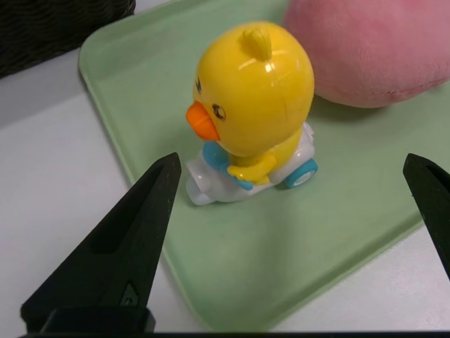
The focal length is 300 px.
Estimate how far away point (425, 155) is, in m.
0.229
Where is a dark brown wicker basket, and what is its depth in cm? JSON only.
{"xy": [22, 30], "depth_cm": 22.5}
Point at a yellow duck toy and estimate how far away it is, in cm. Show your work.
Pixel: (247, 111)
Endpoints: (195, 82), (305, 117)
Apparent size = √((305 - 195)² + (117 - 82)²) = 115 px
True size ≈ 5.0 cm
Distance from the camera = focal length · true size / apparent size = 300 · 5.0 / 115 = 13.0 cm
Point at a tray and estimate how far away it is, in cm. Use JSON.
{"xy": [260, 251], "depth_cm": 20.1}
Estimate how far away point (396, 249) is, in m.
0.204
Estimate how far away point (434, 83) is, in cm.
19.3
